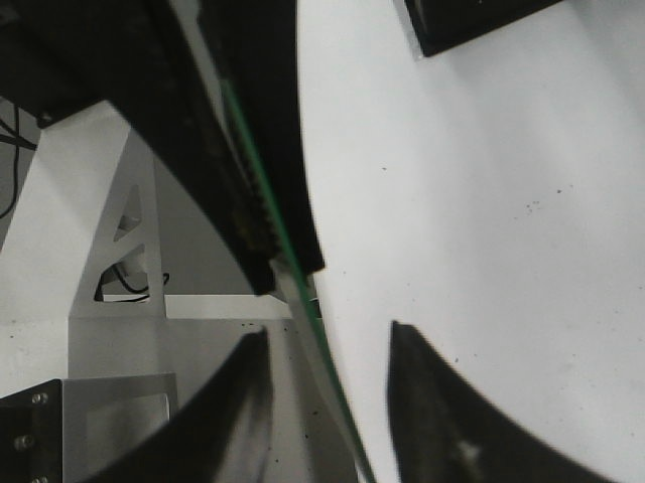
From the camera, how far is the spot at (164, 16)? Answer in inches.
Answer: about 3.4 in
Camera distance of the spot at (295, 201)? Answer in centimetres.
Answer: about 10.4 cm
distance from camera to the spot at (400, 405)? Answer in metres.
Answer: about 0.096 m
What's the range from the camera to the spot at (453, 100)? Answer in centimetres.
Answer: about 30.1 cm
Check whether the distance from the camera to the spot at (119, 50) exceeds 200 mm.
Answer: no
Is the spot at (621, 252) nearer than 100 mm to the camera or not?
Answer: no
